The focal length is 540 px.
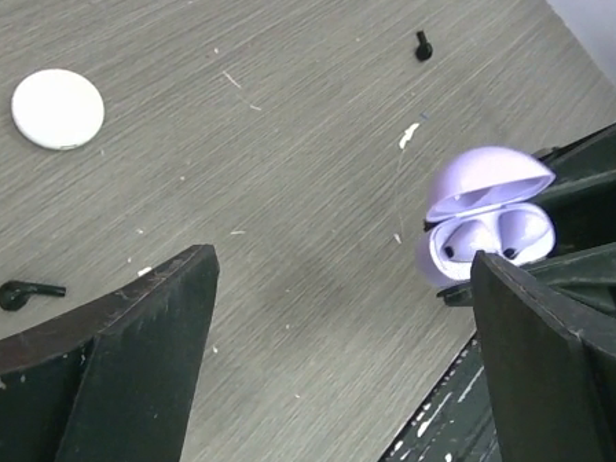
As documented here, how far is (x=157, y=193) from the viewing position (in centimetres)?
35.2

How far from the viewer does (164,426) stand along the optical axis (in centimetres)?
11.3

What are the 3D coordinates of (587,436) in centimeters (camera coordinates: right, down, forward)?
(4.1, 3.0, 7.8)

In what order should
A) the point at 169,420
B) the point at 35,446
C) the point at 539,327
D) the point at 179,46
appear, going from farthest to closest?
the point at 179,46, the point at 169,420, the point at 539,327, the point at 35,446

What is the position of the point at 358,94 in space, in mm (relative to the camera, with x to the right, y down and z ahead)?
(41, -111, 432)

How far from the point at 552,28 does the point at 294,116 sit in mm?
341

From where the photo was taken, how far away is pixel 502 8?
530 millimetres

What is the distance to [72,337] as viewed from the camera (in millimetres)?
87

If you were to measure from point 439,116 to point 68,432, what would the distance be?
0.431 m

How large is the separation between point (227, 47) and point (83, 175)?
0.141 m

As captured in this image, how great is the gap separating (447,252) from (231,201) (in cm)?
22.0

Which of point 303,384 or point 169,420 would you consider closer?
point 169,420

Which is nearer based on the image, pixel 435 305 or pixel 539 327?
pixel 539 327

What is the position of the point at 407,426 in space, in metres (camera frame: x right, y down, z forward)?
(0.070, 0.136, 0.378)

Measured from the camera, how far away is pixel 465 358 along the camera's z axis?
1.340 ft

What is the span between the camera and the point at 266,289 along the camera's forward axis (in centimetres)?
36.4

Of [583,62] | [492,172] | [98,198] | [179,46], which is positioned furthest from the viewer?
[583,62]

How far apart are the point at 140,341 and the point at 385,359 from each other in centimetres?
30.5

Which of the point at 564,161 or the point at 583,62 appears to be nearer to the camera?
the point at 564,161

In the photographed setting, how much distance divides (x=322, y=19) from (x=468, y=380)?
30.9 centimetres

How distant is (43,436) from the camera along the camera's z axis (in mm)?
70

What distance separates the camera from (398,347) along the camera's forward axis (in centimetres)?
39.0

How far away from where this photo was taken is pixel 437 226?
0.175 meters
